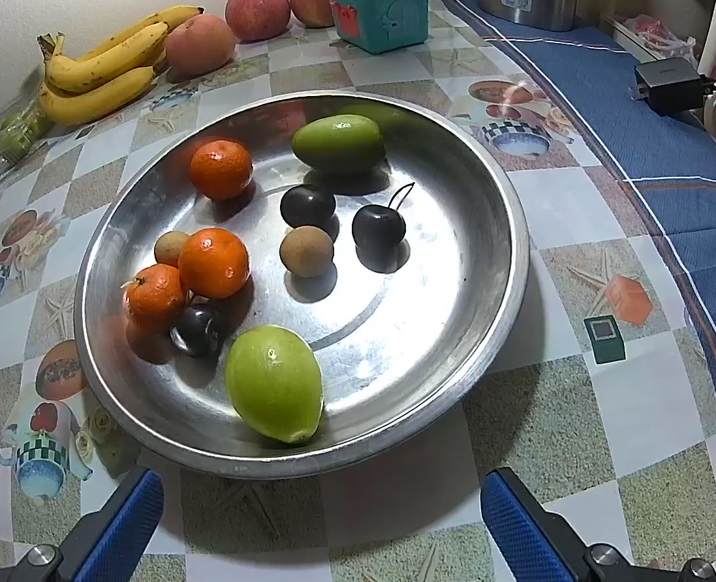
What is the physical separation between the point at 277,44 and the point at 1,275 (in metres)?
0.36

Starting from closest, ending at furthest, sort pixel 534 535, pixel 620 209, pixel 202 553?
1. pixel 534 535
2. pixel 202 553
3. pixel 620 209

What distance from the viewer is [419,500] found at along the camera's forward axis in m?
0.15

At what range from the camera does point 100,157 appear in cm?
31.1

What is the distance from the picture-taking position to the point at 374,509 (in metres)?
0.15

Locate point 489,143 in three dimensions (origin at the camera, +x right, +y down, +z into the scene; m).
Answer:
(0.091, -0.104, 0.255)

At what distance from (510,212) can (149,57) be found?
41.3 centimetres

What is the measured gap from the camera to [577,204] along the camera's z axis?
22.2cm

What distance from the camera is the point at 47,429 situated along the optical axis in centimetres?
17.6

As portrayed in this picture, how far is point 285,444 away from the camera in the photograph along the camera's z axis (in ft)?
0.50

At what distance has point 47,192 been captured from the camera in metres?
0.30

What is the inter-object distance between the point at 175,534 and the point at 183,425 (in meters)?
0.05

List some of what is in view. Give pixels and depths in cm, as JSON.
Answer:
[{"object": "desk", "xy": [570, 446], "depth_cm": 15.2}]

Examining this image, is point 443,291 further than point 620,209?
No

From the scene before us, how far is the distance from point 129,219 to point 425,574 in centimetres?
25.3

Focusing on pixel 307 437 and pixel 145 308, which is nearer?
pixel 307 437

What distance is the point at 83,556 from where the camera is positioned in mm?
53

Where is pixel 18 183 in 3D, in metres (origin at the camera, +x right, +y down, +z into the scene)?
(-0.381, -0.147, 0.329)
